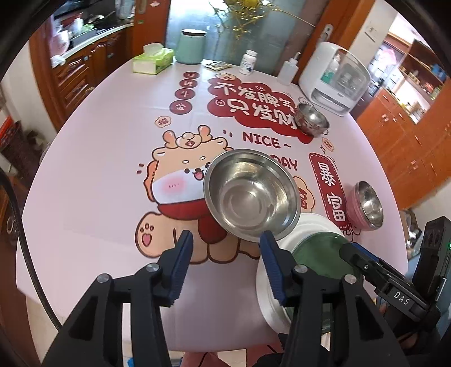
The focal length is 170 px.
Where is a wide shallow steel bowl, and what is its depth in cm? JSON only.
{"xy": [251, 194], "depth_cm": 29.9}
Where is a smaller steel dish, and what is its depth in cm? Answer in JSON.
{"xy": [312, 122], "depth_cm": 39.5}
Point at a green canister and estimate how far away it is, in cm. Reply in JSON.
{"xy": [190, 48], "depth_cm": 46.0}
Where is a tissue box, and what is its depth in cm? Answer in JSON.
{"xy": [144, 64], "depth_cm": 40.0}
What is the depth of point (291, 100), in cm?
54.2
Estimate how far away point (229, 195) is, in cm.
28.4
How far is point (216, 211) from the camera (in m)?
0.215
